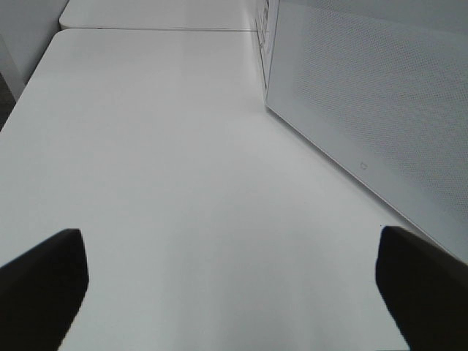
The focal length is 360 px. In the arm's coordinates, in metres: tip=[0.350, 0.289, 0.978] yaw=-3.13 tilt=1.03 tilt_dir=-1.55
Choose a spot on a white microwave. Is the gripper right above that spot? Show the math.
White microwave: pixel (366, 76)
Spot straight below the gripper: below the picture
Offset right in the picture ≈ 0.135 m
Offset up in the picture ≈ 0.237 m
Picture right, in the arm's axes = (cos(yaw), sin(yaw)) = (cos(-3.13), sin(-3.13)) = (-1.000, -0.012)
Picture up, in the arm's axes = (-sin(yaw), cos(yaw)) = (0.012, -1.000)
Move = offset right * picture right + offset up * picture up = 0.135 * (-1.000, -0.012) + 0.237 * (0.012, -1.000) = (-0.132, -0.239) m
Goal = tip + move = (0.350, 0.289) + (-0.132, -0.239) = (0.218, 0.050) m
Length of the move = sqrt((-0.132)^2 + (-0.239)^2) = 0.273 m
Lined up (within 0.02 m)? 0.273 >= 0.02, so no
